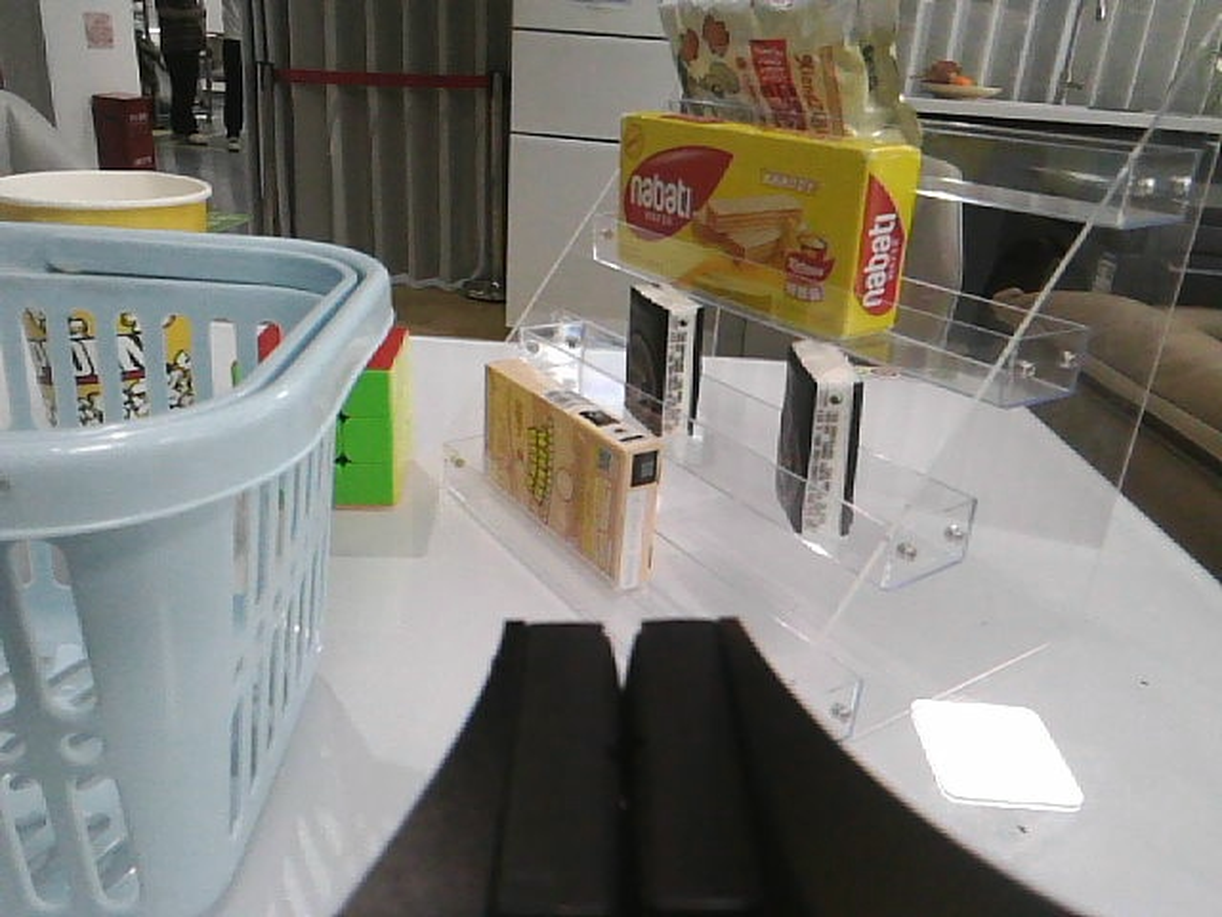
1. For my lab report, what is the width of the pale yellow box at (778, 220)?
Maybe 92 millimeters.
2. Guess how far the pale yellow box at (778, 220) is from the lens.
Roughly 477 millimeters from the viewpoint.
